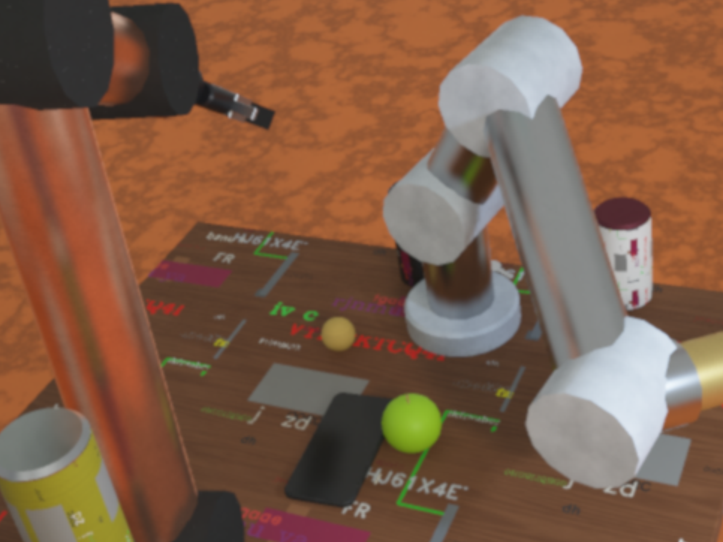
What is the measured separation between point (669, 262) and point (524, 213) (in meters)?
1.82

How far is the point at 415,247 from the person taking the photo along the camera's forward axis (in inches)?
51.01

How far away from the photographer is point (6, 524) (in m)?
1.25

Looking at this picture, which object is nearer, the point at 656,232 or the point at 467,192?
the point at 467,192

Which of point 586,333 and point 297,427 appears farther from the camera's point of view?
point 297,427

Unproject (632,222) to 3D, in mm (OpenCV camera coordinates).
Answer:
(303, -54, 1308)

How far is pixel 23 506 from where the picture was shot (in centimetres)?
75.9

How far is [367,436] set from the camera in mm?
1259

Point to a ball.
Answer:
(339, 334)

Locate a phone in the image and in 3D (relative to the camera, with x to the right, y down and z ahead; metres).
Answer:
(340, 451), at (-0.022, 0.190, 1.247)

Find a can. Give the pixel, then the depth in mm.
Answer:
[63, 502], 759 mm

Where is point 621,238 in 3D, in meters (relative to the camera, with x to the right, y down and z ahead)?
(0.292, -0.036, 1.313)

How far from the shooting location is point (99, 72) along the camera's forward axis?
0.81 metres

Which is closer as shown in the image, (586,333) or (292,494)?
(586,333)

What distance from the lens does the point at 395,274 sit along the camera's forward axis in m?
1.50

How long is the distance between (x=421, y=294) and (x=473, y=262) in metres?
0.11

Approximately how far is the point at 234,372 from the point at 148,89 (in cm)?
44.0

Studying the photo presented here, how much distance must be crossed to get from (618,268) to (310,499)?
0.44m

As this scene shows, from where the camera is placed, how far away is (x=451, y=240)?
1258mm

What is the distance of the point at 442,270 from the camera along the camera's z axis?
1.32m
